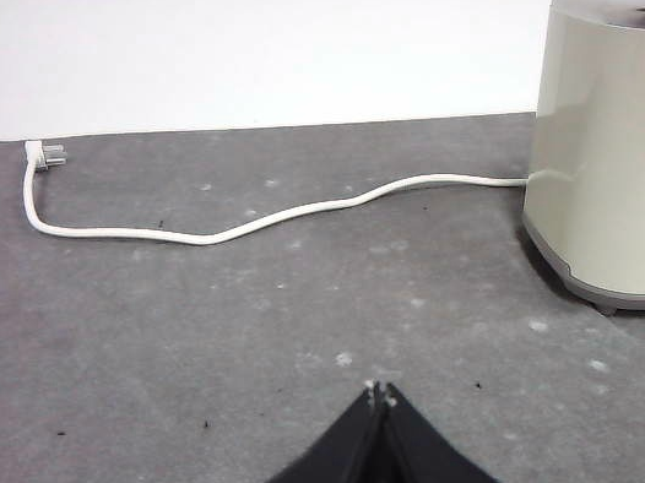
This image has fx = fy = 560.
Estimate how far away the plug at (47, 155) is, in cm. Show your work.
True size ≈ 4.5 cm
Edge pixels: (26, 155), (66, 155)
Size in pixels = 66 - 26 = 40 px
Depth = focal length * true size / size in pixels = 560 * 4.5 / 40 = 63.0 cm
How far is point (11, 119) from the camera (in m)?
0.704
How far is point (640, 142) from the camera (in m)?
0.292
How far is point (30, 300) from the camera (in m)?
0.387
